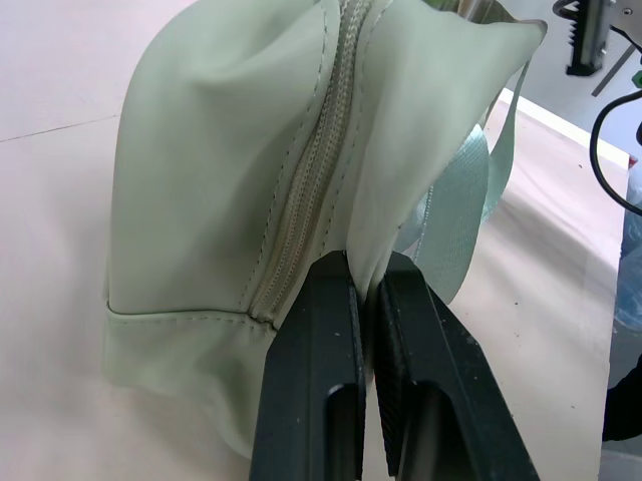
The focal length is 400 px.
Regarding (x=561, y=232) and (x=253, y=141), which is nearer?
(x=253, y=141)

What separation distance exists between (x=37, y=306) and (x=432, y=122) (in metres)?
0.186

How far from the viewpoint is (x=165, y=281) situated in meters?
0.112

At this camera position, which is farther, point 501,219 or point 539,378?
point 501,219

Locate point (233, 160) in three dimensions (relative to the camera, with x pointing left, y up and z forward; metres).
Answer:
(0.024, 0.020, 0.098)

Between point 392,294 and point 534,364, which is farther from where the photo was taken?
point 534,364

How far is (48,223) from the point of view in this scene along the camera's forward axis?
20.5cm

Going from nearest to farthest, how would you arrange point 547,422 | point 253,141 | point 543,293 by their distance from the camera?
1. point 253,141
2. point 547,422
3. point 543,293

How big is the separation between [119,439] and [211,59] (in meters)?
0.139

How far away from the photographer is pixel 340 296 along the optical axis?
6.8cm

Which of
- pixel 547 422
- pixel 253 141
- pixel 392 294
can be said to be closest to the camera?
pixel 392 294

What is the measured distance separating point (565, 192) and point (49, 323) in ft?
1.554

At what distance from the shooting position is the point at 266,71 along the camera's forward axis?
0.291ft

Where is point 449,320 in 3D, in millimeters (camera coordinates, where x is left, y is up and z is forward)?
(-20, -14, 66)

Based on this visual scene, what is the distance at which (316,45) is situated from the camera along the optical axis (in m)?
0.086

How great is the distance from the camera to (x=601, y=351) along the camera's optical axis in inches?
10.29

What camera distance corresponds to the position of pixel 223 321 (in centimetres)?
11.8

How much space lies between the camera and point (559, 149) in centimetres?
52.7

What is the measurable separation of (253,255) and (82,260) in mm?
135

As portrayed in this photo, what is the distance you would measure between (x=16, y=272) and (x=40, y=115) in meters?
0.144

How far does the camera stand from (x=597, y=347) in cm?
26.3

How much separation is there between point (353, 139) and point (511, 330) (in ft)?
0.692

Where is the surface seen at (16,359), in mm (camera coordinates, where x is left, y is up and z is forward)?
(126, -49, 155)
